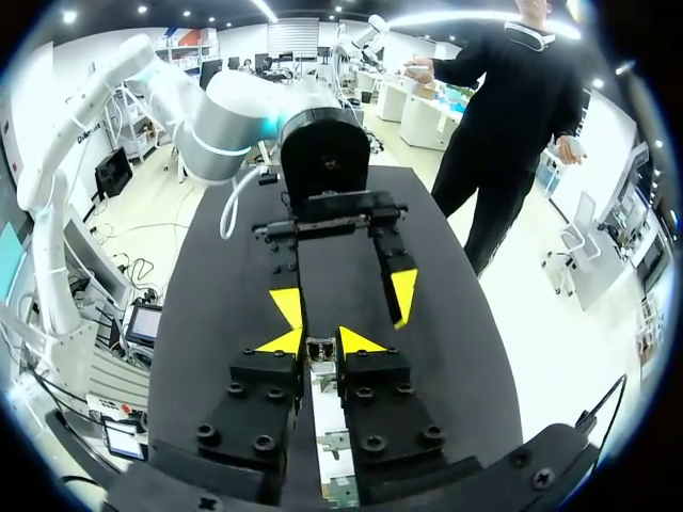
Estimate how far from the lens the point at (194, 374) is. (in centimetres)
28.3 cm
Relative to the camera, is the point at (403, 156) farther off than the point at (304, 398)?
Yes
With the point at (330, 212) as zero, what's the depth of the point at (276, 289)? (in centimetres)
-3.3 cm
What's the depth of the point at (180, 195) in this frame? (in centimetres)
182.8 cm
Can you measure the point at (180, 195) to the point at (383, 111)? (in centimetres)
337.8 cm
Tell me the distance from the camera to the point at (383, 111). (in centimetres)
331.1 cm
